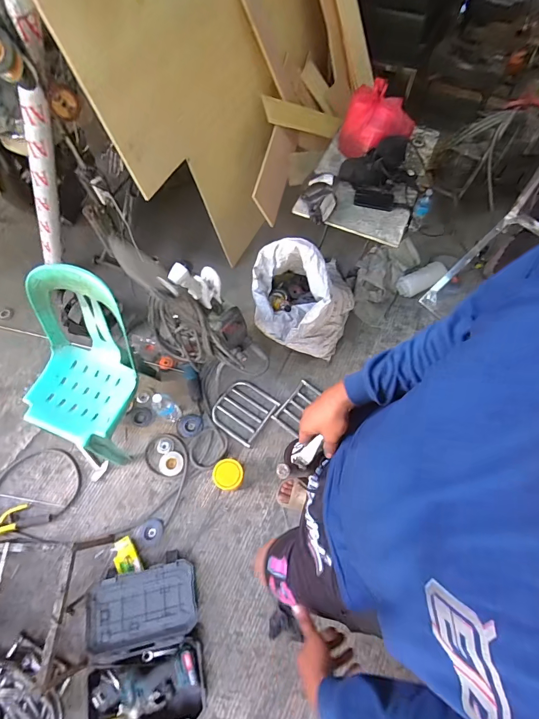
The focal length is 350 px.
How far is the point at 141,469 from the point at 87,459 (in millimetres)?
225

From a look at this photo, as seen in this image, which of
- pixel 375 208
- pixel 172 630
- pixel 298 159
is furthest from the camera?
pixel 298 159

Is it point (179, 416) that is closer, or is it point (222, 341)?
point (222, 341)

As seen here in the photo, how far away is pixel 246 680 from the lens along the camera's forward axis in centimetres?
121.8

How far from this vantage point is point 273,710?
118.7 centimetres

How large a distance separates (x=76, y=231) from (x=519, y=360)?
2.28 m

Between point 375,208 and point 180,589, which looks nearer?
point 180,589

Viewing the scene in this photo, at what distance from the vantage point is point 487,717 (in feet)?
0.66

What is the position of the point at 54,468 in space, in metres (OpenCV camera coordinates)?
(-0.915, 0.463, 1.508)

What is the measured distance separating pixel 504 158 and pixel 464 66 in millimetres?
619

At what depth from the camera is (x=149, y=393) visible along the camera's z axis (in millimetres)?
1652

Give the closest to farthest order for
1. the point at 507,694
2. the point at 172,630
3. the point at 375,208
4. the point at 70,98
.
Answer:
the point at 507,694, the point at 70,98, the point at 172,630, the point at 375,208

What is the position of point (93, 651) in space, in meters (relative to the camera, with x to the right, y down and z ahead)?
(-0.592, 0.981, 1.192)

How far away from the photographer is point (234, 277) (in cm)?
187.8

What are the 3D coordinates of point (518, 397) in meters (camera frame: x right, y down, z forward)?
(0.151, 0.023, 0.215)

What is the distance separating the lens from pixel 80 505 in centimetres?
145.1

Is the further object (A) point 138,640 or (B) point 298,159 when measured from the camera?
(B) point 298,159

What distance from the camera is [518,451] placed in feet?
0.67

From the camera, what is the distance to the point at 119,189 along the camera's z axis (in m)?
1.50

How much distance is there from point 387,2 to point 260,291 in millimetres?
1696

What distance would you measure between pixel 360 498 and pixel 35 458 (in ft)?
5.30

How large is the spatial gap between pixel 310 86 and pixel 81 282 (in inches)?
63.40

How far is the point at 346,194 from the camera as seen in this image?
4.924 feet
